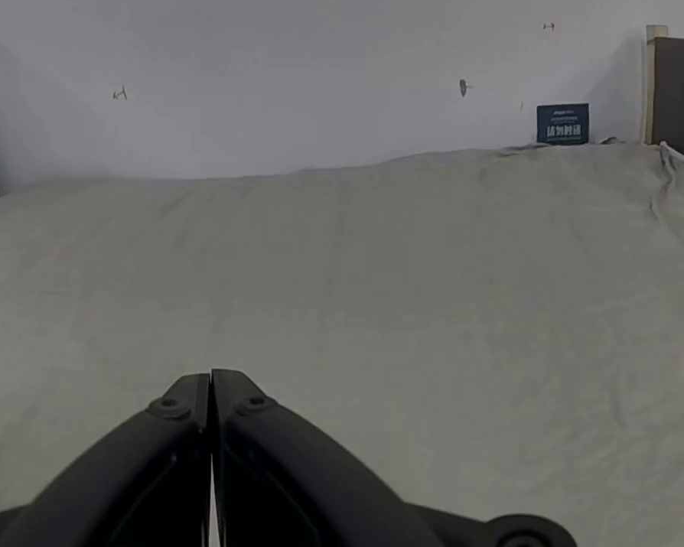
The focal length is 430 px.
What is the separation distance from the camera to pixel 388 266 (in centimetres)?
64.3

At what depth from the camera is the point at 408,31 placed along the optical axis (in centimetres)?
100.8

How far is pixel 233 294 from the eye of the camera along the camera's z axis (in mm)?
590

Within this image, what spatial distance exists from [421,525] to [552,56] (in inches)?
50.56

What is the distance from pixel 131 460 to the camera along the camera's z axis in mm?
68

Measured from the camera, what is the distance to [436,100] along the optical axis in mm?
1097

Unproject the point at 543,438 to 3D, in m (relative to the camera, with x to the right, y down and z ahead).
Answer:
(0.191, 0.154, 0.369)

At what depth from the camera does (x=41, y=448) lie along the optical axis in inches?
13.33

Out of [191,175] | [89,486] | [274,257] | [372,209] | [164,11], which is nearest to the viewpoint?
[89,486]

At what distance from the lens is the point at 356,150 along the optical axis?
115.8 centimetres

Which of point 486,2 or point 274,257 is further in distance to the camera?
point 486,2

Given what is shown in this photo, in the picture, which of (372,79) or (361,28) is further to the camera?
(372,79)

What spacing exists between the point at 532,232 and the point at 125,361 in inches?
24.67

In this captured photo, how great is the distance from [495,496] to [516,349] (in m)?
0.185

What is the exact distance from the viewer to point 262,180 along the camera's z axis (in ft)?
3.454

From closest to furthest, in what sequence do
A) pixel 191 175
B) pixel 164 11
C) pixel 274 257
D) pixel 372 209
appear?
1. pixel 274 257
2. pixel 372 209
3. pixel 164 11
4. pixel 191 175

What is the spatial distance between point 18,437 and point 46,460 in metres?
0.049

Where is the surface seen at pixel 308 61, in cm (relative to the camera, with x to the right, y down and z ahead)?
(-6.8, -54.5, 103.9)

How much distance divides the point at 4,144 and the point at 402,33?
1.356 metres

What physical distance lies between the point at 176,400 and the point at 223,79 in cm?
114.4

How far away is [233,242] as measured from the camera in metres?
0.738

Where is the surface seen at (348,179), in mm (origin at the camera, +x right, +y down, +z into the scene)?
(18, -215, 1000)

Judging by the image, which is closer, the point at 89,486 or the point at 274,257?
the point at 89,486
